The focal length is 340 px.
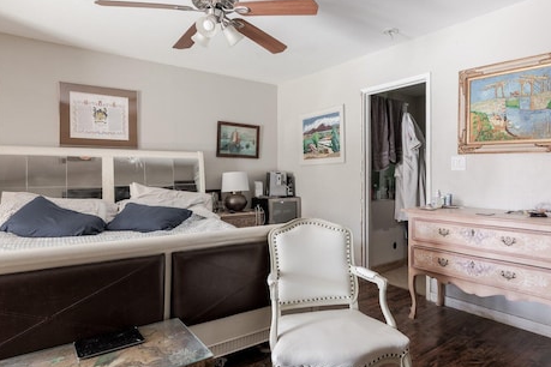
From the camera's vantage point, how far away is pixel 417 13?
271cm

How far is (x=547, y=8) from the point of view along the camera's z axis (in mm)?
2306

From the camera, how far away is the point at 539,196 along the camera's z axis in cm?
240

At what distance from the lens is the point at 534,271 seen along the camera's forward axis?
2.02 meters

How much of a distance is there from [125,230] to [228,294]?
1.72 m

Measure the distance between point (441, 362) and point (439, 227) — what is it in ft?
3.13

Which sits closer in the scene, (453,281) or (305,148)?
(453,281)

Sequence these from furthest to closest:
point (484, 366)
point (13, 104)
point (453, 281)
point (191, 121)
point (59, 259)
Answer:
point (191, 121) → point (13, 104) → point (453, 281) → point (484, 366) → point (59, 259)

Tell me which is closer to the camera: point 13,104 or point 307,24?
point 307,24

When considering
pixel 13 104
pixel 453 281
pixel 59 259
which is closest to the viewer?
pixel 59 259

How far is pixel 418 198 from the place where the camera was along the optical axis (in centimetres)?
406

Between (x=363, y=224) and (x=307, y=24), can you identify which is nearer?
(x=307, y=24)

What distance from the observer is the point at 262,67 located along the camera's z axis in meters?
4.34

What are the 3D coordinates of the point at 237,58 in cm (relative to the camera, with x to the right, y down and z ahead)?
(-44, -149, 401)

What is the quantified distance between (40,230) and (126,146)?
56.1 inches

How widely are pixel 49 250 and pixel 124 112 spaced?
2.84 m

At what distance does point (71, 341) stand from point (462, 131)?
3.08 m

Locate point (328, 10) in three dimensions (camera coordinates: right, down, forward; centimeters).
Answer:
(45, -144, 272)

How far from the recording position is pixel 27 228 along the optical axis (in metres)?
2.97

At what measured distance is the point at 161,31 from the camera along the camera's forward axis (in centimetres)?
329

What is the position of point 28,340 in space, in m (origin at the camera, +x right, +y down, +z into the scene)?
(-1.03, 0.66, 1.52)

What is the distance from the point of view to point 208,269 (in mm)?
1971

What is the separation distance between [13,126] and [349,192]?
11.8 ft
